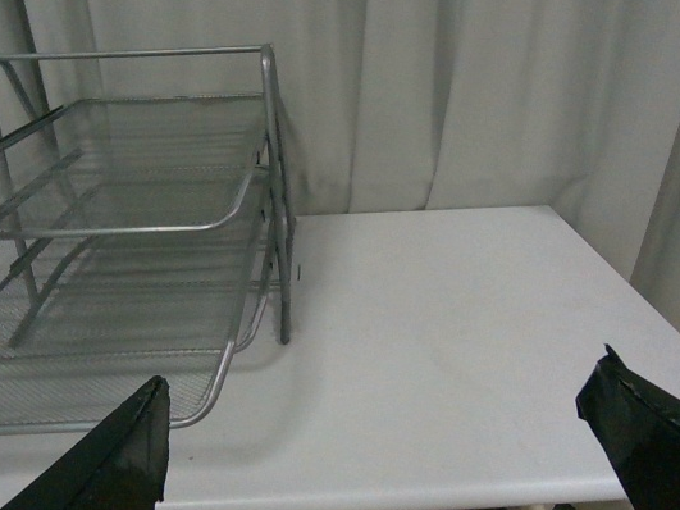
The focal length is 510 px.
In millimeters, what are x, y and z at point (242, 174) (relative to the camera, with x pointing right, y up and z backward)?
(-87, 71, -451)

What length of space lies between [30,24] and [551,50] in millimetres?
647

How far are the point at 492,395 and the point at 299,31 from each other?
469 mm

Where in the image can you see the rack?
(124, 224)

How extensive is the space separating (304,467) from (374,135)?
45.5 centimetres

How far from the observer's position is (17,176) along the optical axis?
1.708 feet

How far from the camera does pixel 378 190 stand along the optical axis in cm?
75.7

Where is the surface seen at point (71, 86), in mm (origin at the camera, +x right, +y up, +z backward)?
(-336, 210, -621)

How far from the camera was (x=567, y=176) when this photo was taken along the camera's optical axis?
2.518 feet

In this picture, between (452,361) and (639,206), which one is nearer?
(452,361)

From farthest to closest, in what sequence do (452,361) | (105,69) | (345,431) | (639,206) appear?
1. (639,206)
2. (105,69)
3. (452,361)
4. (345,431)

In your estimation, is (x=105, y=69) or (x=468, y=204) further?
(x=468, y=204)

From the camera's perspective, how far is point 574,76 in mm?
683

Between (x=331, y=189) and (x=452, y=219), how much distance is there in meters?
0.18

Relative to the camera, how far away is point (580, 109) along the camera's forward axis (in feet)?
2.33

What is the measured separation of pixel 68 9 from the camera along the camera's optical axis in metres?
0.58

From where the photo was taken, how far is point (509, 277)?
63.0 cm

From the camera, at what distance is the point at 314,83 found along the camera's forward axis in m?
0.66
